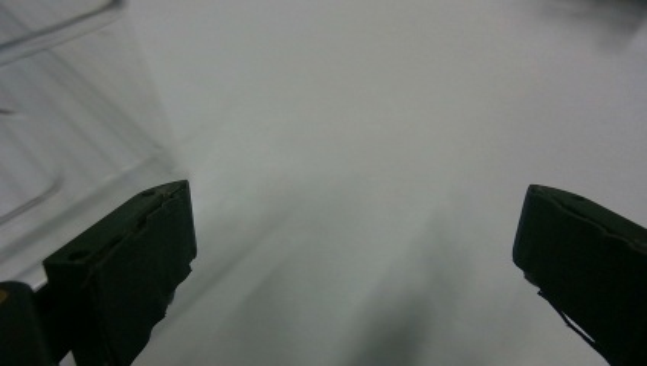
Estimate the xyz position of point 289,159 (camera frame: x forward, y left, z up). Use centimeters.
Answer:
(15.7, 1.6, 1.1)

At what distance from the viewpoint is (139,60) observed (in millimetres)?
184

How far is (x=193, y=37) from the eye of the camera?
0.658 feet

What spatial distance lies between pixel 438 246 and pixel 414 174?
3.7 cm

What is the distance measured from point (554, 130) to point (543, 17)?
0.445 feet

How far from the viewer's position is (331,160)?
6.29 inches

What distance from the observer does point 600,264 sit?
6.7cm

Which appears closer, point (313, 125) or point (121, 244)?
point (121, 244)

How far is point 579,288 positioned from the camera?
0.235ft

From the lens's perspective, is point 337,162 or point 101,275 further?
point 337,162

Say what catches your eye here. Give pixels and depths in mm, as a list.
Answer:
- tray wall [69, 153]: 146 mm

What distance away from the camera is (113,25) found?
198mm

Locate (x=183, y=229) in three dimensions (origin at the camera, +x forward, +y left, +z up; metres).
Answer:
(0.084, 0.036, -0.012)

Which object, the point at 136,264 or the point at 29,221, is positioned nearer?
the point at 136,264

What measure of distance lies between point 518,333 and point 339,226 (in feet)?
0.256

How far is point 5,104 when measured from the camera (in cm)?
15.7

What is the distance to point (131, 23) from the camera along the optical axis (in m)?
0.201

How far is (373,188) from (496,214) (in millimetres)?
58
